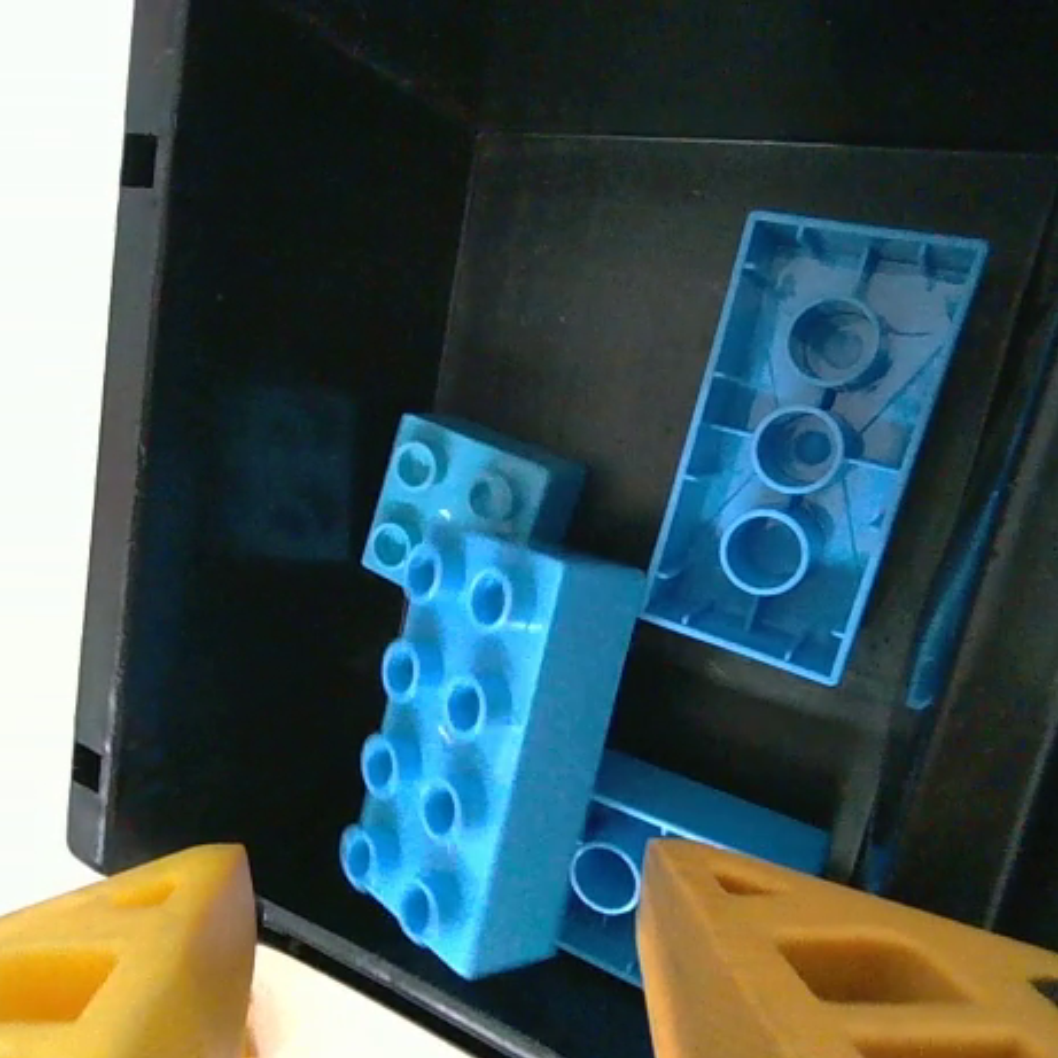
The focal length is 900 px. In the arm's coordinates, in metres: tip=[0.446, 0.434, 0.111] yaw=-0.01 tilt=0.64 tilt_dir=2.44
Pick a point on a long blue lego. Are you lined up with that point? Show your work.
Long blue lego: pixel (496, 714)
Going straight down, the gripper lands at: (671, 713)
Offset right in the picture ≈ -0.016 m
Offset up in the picture ≈ 0.007 m
Picture right, in the arm's axes = (cos(yaw), sin(yaw)) = (cos(-0.01), sin(-0.01)) = (1.000, -0.010)
Picture up, in the arm's axes = (-sin(yaw), cos(yaw)) = (0.010, 1.000)
Move = offset right × picture right + offset up × picture up = -0.016 × (1.000, -0.010) + 0.007 × (0.010, 1.000) = (-0.016, 0.007) m
Goal = tip + move = (0.446, 0.434) + (-0.016, 0.007) = (0.430, 0.441) m
Distance to move = √((-0.016)² + 0.007²) = 0.017 m
Lined up (within 0.02 m)? 0.017 < 0.02, so yes
